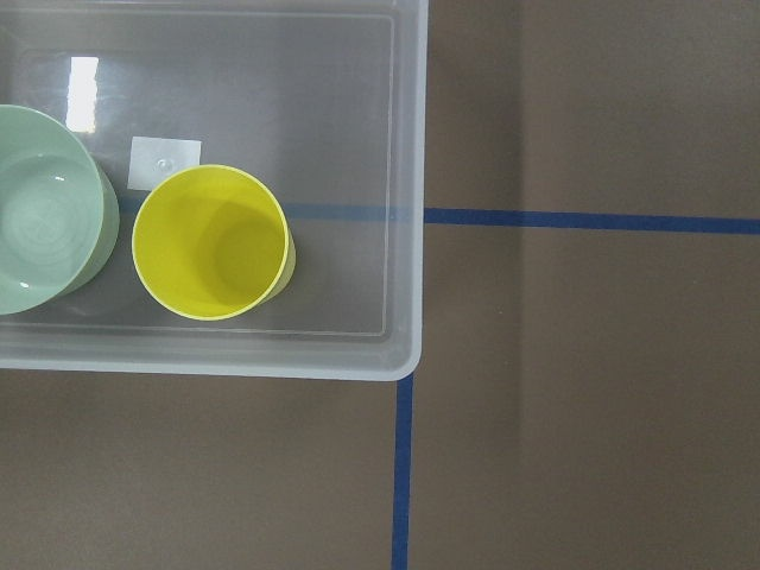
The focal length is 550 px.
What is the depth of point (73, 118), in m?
0.36
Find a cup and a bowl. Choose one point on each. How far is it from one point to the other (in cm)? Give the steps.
Cup: at (211, 241), depth ≈ 33.8 cm
Bowl: at (42, 226), depth ≈ 35.5 cm
Offset in the image plane ≈ 11.5 cm
Depth offset = 35.5 - 33.8 = 1.7 cm
Straight-line distance = sqrt(offset in the image plane^2 + depth offset^2) = sqrt(11.5^2 + 1.7^2) = 11.6 cm
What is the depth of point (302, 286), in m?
0.35
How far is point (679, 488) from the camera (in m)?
0.35
